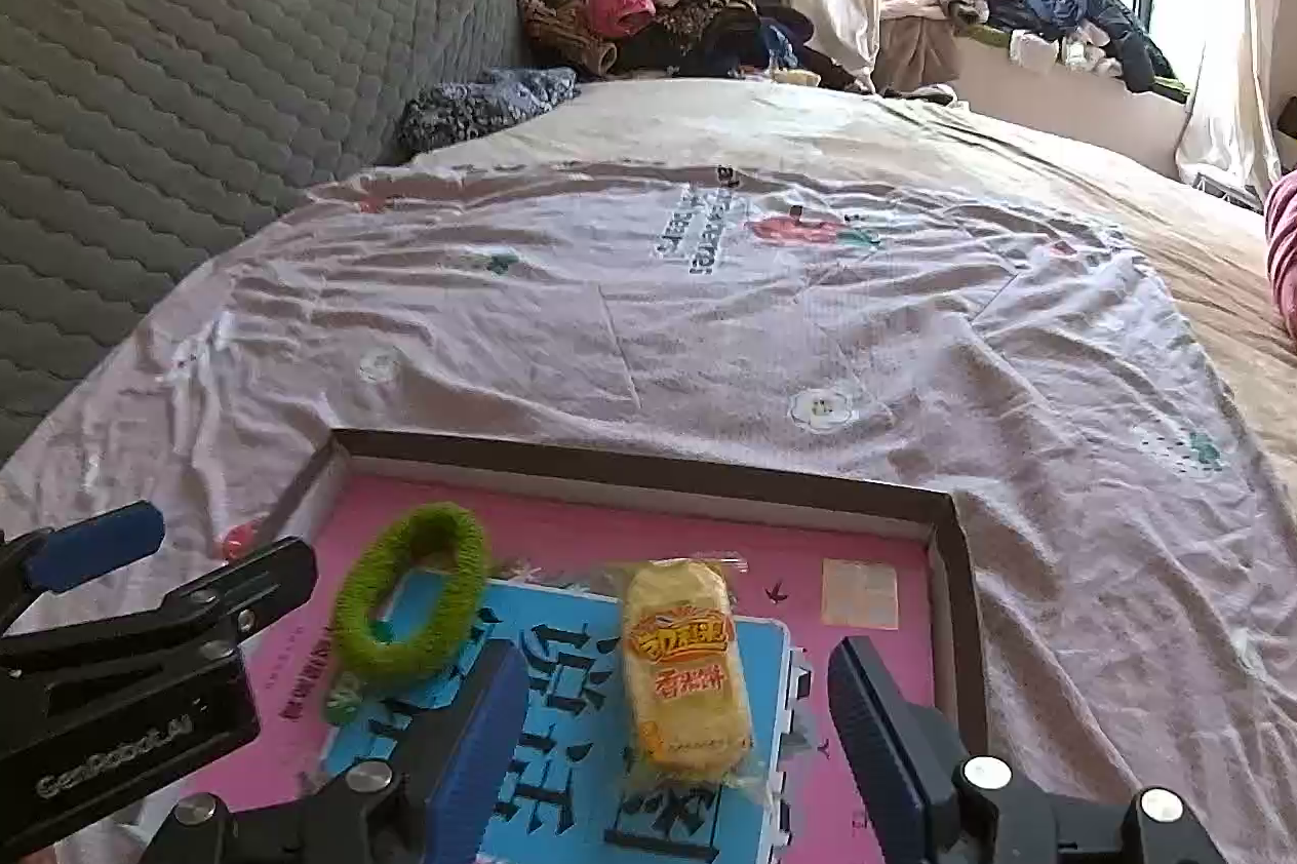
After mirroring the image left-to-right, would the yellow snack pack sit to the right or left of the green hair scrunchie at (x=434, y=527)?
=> left
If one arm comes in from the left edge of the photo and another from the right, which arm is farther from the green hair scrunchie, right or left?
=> right
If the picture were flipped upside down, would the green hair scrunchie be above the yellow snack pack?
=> no
